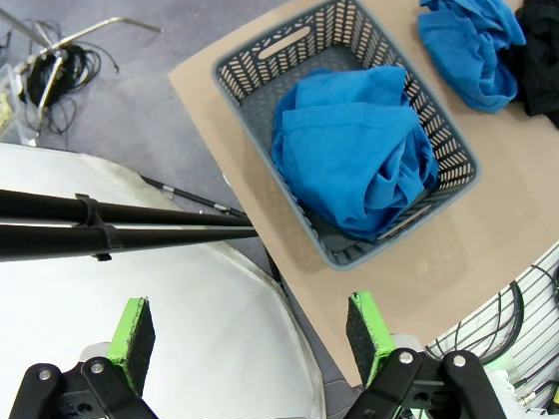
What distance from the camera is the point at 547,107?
1.496 feet

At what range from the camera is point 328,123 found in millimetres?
402

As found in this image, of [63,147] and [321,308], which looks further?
[63,147]

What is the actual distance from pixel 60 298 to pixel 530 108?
0.847 metres

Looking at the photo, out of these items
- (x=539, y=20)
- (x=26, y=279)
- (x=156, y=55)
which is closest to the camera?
(x=539, y=20)

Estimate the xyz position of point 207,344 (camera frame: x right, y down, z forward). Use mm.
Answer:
(-151, 287, 722)

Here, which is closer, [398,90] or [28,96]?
[398,90]

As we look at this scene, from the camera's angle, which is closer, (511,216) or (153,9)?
(511,216)

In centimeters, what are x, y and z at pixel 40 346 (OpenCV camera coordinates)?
(-34.8, 20.4, 42.3)

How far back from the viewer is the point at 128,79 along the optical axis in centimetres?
153.8

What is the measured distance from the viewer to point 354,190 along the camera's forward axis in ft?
1.197

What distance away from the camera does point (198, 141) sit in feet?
4.894

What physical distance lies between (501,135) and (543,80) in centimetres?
12.0

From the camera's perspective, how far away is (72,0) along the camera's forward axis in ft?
5.294

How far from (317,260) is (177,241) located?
204 millimetres

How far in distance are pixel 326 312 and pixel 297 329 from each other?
2.882 ft

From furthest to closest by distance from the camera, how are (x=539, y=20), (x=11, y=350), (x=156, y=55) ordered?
(x=156, y=55)
(x=539, y=20)
(x=11, y=350)

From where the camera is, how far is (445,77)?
50.8cm

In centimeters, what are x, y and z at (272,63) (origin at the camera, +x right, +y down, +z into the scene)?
(-1.0, -21.2, 49.7)

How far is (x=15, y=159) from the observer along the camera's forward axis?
0.952m

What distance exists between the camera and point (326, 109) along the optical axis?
1.325 feet

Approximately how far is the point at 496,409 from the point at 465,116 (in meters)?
0.547

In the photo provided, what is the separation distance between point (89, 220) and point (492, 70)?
56.5 cm
